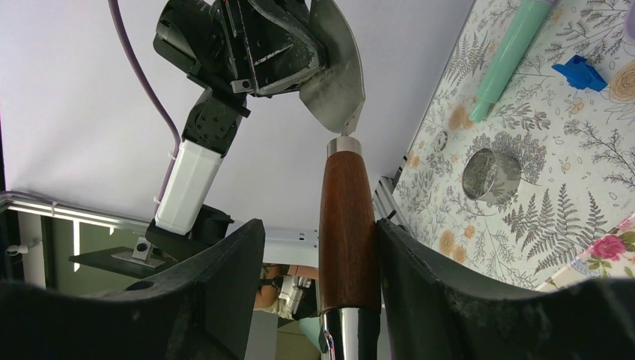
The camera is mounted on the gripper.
Operator: Given the spot at pixel (x=4, y=245) and the spot at pixel (x=78, y=164), return the one closer to the camera.
Robot: the spot at pixel (x=78, y=164)
Operator: Which is nearer to us in this shot, the spot at pixel (x=429, y=334) or the spot at pixel (x=52, y=63)?
Robot: the spot at pixel (x=429, y=334)
Operator: From where the camera is, is the spot at pixel (x=603, y=169) the more distant one compared to the spot at pixel (x=55, y=105)?
Robot: no
Operator: Range to the spot at pixel (x=186, y=190)? Round it. Write numbers in words.
Robot: eighteen inches
